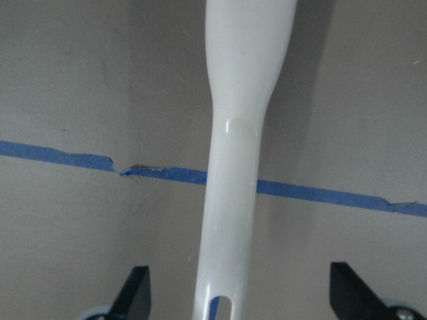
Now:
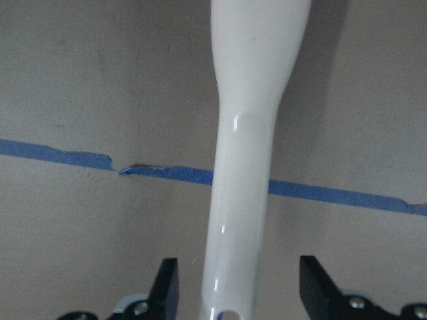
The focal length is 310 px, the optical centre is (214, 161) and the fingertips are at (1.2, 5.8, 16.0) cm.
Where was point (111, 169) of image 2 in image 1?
[112, 170]
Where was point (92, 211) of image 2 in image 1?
[94, 210]
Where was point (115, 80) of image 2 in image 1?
[117, 87]
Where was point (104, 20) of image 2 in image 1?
[108, 33]
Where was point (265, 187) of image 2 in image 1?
[254, 187]
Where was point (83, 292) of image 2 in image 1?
[83, 288]
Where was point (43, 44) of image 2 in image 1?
[51, 54]
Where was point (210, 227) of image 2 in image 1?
[204, 226]
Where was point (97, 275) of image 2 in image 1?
[97, 271]
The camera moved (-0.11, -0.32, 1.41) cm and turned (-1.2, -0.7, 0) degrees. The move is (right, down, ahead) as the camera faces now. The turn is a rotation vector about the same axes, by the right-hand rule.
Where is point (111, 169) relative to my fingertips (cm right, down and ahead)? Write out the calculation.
Same point in image 1: (112, 170)
Lens distortion: small
With the camera's turn undone = (112, 170) rotated by (1.2, 0.7, 0) degrees = (116, 163)
Disparity in y = 163 - 169 = -6 px, too small to triangulate
Depth ≈ 19.1 cm
Right of the camera = (x - centre x) * depth / focal length = (111 - 214) * 19.1 / 310 = -6.3 cm
Down from the camera = (y - centre y) * depth / focal length = (169 - 161) * 19.1 / 310 = 0.5 cm
Offset = (right, down, depth) - fingertips = (-6.3, 0.5, 19.1) - (1.2, 5.8, 16.0) = (-7.5, -5.3, 3.1) cm
If I closed now, would that point be between the fingertips? no
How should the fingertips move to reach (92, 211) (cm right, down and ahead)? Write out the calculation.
Same point in image 1: (94, 210)
Lens distortion: small
With the camera's turn undone = (94, 210) rotated by (1.2, 0.7, 0) degrees = (99, 203)
Disparity in y = 203 - 211 = -8 px, too small to triangulate
Depth ≈ 20.1 cm
Right of the camera = (x - centre x) * depth / focal length = (92 - 214) * 20.1 / 310 = -7.9 cm
Down from the camera = (y - centre y) * depth / focal length = (211 - 161) * 20.1 / 310 = 3.2 cm
Offset = (right, down, depth) - fingertips = (-7.9, 3.2, 20.1) - (1.2, 5.8, 16.0) = (-9.1, -2.6, 4.1) cm
If I closed now, would that point be between the fingertips? no
